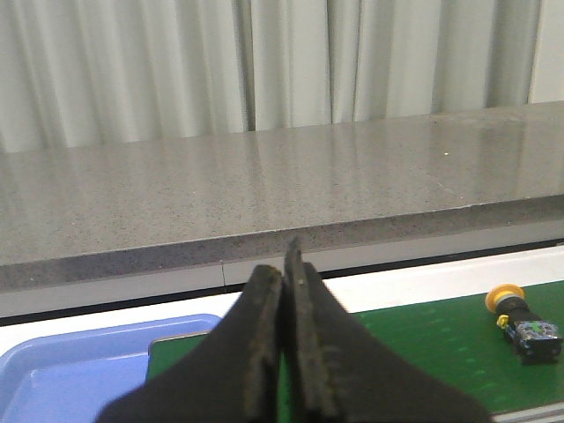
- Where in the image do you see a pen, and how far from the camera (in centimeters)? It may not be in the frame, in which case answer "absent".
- absent
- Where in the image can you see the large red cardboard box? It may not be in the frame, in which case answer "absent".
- absent
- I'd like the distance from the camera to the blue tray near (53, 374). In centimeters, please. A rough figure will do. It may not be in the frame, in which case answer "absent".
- 51 cm
